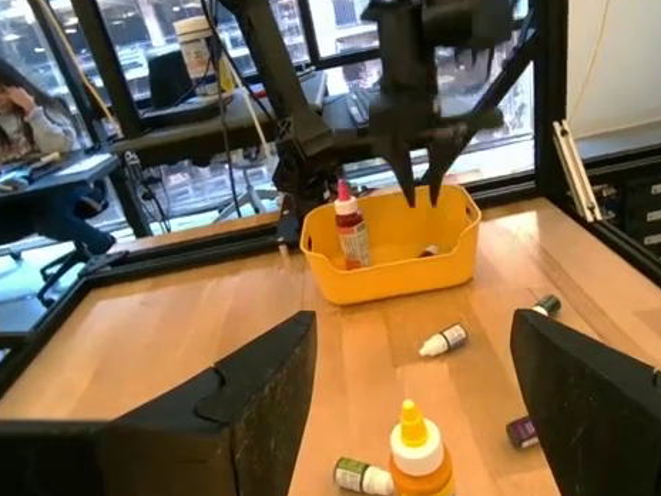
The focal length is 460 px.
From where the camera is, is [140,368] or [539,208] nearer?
[140,368]

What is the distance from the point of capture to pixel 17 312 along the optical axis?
2660mm

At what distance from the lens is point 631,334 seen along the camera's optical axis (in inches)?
15.79

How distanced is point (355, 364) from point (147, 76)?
107.43 inches

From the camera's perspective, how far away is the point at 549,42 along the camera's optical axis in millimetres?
581

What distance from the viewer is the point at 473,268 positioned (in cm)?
51.6

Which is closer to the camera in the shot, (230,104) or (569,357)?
(569,357)

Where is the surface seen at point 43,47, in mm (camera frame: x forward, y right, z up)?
(3001, -1790, 1252)

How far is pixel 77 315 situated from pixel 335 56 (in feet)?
9.018

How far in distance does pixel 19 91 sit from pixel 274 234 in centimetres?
230.0

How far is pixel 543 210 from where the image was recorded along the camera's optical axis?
0.648 meters

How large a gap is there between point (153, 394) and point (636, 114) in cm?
342.2

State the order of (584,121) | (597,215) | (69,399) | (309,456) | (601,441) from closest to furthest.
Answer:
(601,441) < (309,456) < (69,399) < (597,215) < (584,121)

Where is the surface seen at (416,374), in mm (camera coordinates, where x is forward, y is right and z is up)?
(416, 79, -115)

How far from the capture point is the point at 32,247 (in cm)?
339.6

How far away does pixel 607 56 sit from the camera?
2740 millimetres

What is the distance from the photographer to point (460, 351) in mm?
430

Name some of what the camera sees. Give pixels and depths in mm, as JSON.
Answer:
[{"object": "table", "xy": [230, 334], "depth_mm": 536}, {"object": "yellow tray", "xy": [392, 270], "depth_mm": 495}]
